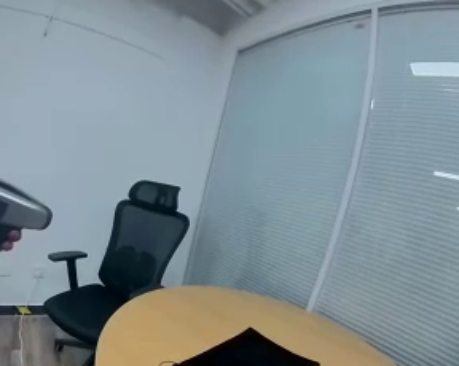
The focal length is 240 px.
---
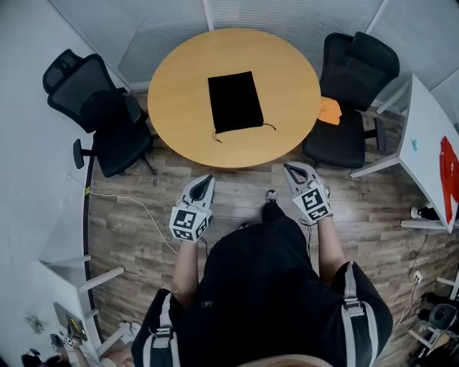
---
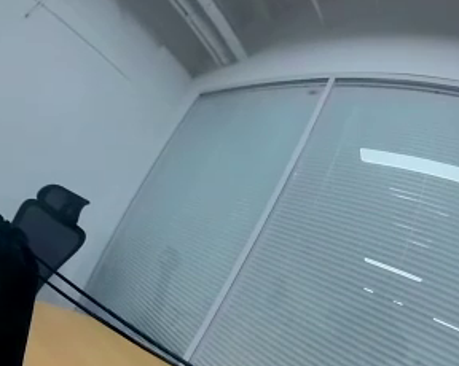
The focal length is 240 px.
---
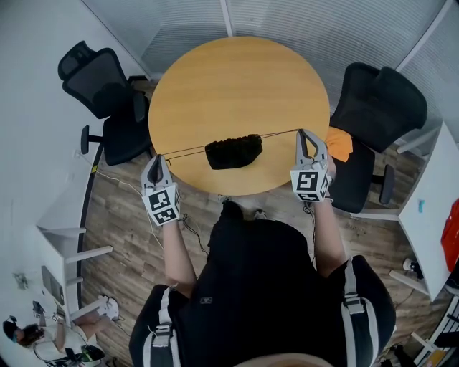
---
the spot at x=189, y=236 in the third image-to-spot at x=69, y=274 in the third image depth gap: 0.21 m
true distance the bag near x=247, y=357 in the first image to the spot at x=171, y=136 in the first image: 1.58 m
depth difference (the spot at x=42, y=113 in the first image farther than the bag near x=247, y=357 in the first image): 0.81 m
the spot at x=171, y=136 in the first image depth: 1.79 m
